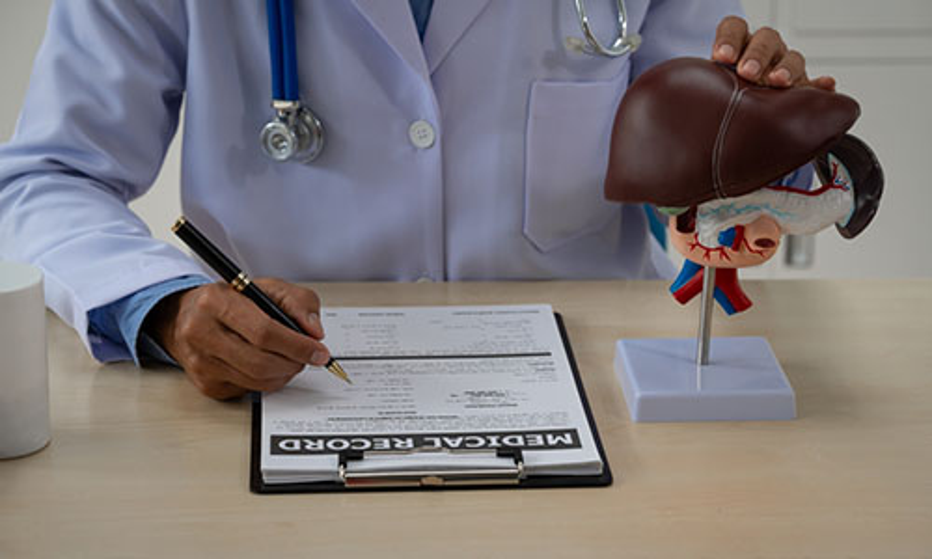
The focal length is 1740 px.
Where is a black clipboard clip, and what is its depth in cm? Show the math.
Position in the image: (433, 474)
Opposite edges: (338, 472), (522, 468)
Apparent span = sqrt((522 - 338)**2 + (472 - 468)**2) = 184 px
True span ~ 11.1 cm
Depth = focal length * true span / apparent span = 1740 * 11.1 / 184 = 105.0 cm
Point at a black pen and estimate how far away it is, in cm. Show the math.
Position in the image: (241, 280)
Opposite edges: (176, 222), (351, 382)
Apparent span = sqrt((351 - 176)**2 + (382 - 222)**2) = 237 px
True span ~ 15.6 cm
Depth = focal length * true span / apparent span = 1740 * 15.6 / 237 = 114.5 cm
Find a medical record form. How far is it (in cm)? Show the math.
Position in the image: (431, 395)
Opposite edges: (263, 410), (580, 388)
Apparent span = sqrt((580 - 263)**2 + (410 - 388)**2) = 318 px
True span ~ 20.8 cm
Depth = focal length * true span / apparent span = 1740 * 20.8 / 318 = 113.8 cm
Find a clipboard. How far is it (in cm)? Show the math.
Position in the image: (448, 477)
Opposite edges: (250, 477), (601, 448)
Apparent span = sqrt((601 - 250)**2 + (477 - 448)**2) = 352 px
True span ~ 21.3 cm
Depth = focal length * true span / apparent span = 1740 * 21.3 / 352 = 105.3 cm
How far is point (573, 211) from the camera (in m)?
1.446
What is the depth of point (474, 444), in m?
1.078
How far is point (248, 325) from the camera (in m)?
1.121
